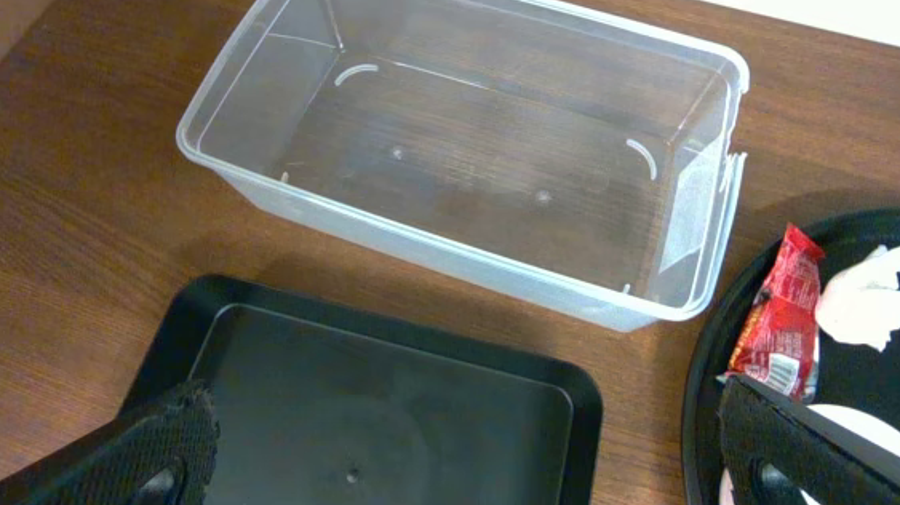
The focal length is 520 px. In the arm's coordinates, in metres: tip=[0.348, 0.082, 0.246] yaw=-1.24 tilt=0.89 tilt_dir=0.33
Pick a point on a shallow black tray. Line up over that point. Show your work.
Shallow black tray: pixel (376, 400)
Going straight down, the gripper lands at: (470, 446)
Offset right in the picture ≈ -0.061 m
Offset up in the picture ≈ 0.026 m
Picture right, in the arm's axes = (cos(yaw), sin(yaw)) = (cos(-1.24), sin(-1.24)) = (0.325, -0.946)
Picture up, in the arm's axes = (-sin(yaw), cos(yaw)) = (0.946, 0.325)
Move = offset right * picture right + offset up * picture up = -0.061 * (0.325, -0.946) + 0.026 * (0.946, 0.325) = (0.005, 0.066) m
Goal = tip + move = (0.348, 0.082) + (0.005, 0.066) = (0.353, 0.148) m
Length of the move = sqrt(0.005^2 + 0.066^2) = 0.066 m
Lined up before the move (within 0.02 m)? 0.066 >= 0.02, so no
